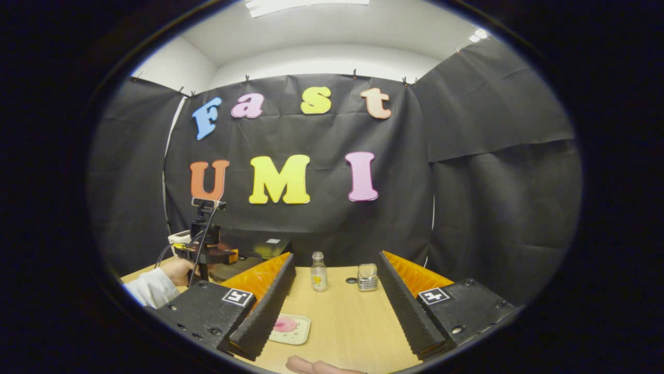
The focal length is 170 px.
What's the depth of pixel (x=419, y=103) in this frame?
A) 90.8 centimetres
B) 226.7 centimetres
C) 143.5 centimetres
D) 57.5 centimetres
A
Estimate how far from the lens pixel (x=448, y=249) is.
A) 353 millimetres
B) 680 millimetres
B
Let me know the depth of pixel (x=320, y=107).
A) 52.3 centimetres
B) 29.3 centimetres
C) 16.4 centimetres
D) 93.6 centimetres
D
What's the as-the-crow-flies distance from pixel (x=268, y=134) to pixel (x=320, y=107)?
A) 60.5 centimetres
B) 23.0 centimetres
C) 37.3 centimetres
C
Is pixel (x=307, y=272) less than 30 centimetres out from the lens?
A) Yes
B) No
B
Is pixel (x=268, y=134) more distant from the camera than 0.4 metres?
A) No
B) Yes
B
